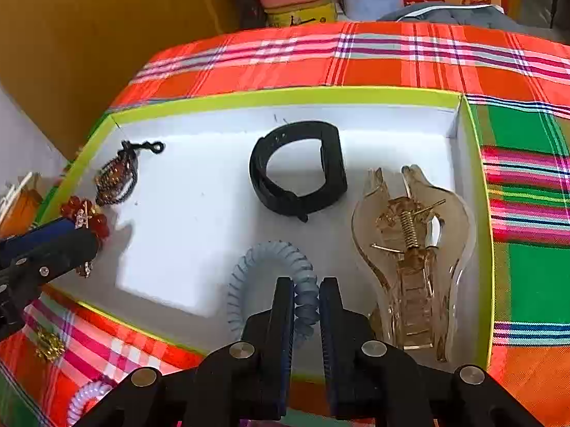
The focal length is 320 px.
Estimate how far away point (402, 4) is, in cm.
80.9
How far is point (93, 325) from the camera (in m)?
0.161
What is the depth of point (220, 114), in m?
0.213
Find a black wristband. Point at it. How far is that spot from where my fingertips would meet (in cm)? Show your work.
Where the fingertips would meet: pixel (306, 296), depth ≈ 12.9 cm
Black wristband: pixel (278, 199), depth ≈ 16.2 cm
Ahead = object depth − fingertip depth = 16.2 − 12.9 = 3.3 cm
Right of the fingertips ≈ -1.4 cm
Down from the fingertips ≈ -4.1 cm
Distance = √(ahead² + right² + down²) = √(3.3² + (-1.4)² + (-4.1)²) = 5.4 cm
